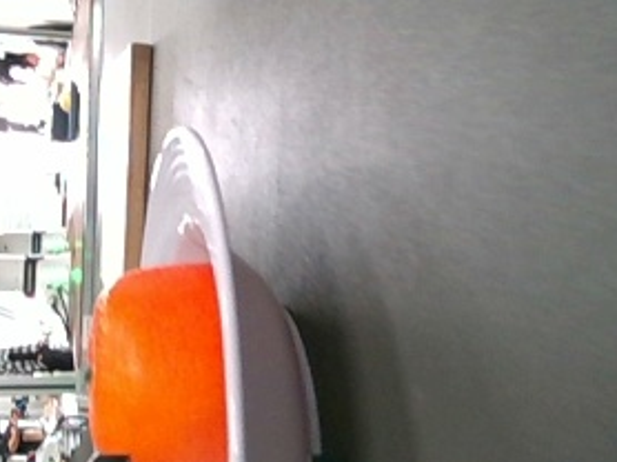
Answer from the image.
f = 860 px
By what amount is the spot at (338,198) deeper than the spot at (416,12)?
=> about 1.7 inches
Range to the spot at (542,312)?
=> about 5.4 inches
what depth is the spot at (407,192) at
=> about 7.4 inches
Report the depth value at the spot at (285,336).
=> about 8.0 inches
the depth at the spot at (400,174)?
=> about 7.5 inches
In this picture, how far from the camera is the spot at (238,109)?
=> about 13.9 inches
